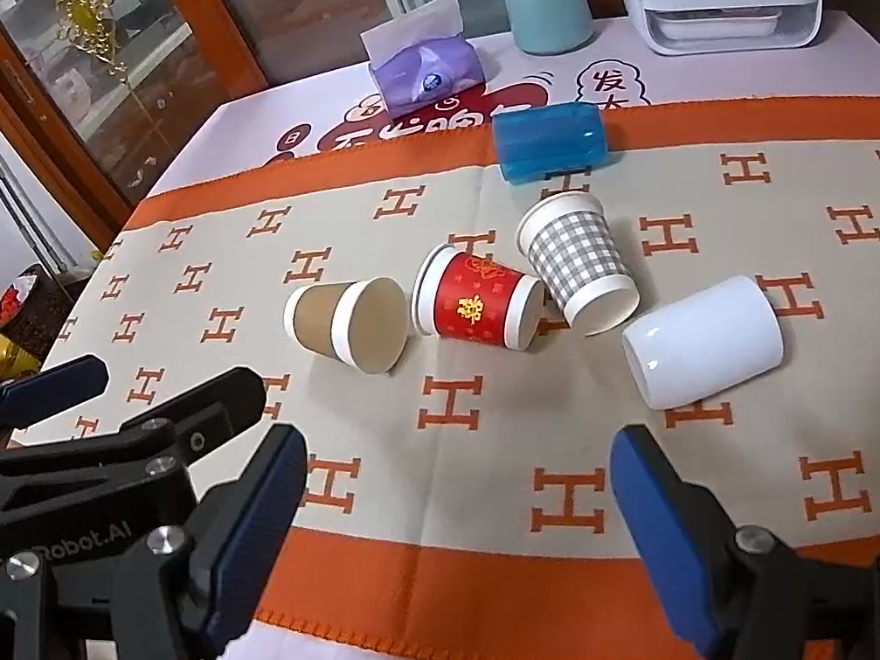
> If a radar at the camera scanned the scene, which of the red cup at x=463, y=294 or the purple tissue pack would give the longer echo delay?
The purple tissue pack
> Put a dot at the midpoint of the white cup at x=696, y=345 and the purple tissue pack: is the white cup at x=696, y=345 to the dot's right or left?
Right
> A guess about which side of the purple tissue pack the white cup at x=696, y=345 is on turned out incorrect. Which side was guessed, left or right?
Left
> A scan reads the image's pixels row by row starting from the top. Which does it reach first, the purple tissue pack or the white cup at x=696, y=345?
The purple tissue pack
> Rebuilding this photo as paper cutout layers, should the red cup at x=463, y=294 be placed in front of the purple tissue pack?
Yes
